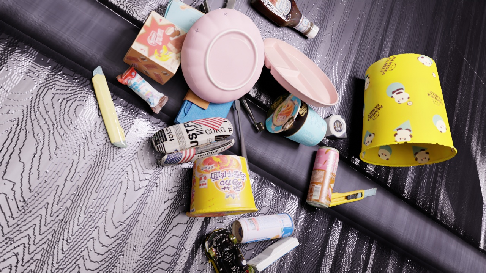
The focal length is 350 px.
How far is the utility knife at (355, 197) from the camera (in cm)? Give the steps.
Edge pixels: (331, 199), (376, 189)
Physical size across the line of sight ≈ 12.7 cm
Size in the image = √((376 - 331)² + (199 - 189)²) = 46 px
Distance = focal length × physical size / size in the image = 350 × 12.7 / 46 = 96.6 cm
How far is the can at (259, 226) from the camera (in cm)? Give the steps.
Edge pixels: (231, 232), (294, 223)
Physical size across the line of sight ≈ 13.9 cm
Size in the image = √((294 - 231)² + (232 - 223)²) = 64 px
Distance = focal length × physical size / size in the image = 350 × 13.9 / 64 = 76.0 cm
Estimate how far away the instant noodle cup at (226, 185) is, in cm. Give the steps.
Edge pixels: (189, 208), (257, 208)
Physical size across the line of sight ≈ 13.7 cm
Size in the image = 257 - 189 = 68 px
Distance = focal length × physical size / size in the image = 350 × 13.7 / 68 = 70.5 cm
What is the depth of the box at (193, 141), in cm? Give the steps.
Edge pixels: (154, 148), (233, 128)
Physical size across the line of sight ≈ 16.5 cm
Size in the image = √((233 - 154)² + (148 - 128)²) = 81 px
Distance = focal length × physical size / size in the image = 350 × 16.5 / 81 = 71.3 cm
